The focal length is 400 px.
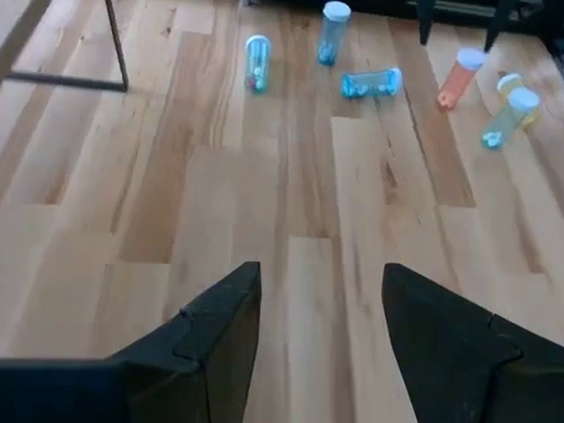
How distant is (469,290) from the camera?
1.027 feet

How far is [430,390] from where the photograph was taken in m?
0.079

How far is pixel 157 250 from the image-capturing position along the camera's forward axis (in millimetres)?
299

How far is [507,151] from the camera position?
40.9 centimetres

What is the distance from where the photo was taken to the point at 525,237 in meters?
0.350

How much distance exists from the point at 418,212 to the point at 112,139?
0.906 feet

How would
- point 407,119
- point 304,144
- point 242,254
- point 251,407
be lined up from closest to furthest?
1. point 251,407
2. point 242,254
3. point 304,144
4. point 407,119

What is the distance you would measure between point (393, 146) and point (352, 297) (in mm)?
169

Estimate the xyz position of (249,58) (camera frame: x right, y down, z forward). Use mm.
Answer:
(-33, -159, 415)

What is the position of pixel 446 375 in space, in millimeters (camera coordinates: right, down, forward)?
(30, 30, 73)

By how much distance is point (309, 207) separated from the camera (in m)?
0.338

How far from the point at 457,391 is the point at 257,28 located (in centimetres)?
47.3

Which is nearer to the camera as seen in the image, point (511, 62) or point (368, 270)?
point (368, 270)

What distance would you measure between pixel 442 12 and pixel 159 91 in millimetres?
386

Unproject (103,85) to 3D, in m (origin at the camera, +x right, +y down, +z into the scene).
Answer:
(-0.171, -0.120, 0.385)

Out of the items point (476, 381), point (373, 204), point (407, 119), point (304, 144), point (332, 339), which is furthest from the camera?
point (407, 119)

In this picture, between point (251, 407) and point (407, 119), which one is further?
point (407, 119)

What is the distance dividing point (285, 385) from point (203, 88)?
28.9cm

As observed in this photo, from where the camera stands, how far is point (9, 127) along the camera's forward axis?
346 mm

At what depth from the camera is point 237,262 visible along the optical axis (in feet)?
0.991

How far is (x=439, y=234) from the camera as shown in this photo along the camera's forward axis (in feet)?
1.113

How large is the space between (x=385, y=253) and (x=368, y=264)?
0.062 ft

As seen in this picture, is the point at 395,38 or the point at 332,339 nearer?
the point at 332,339
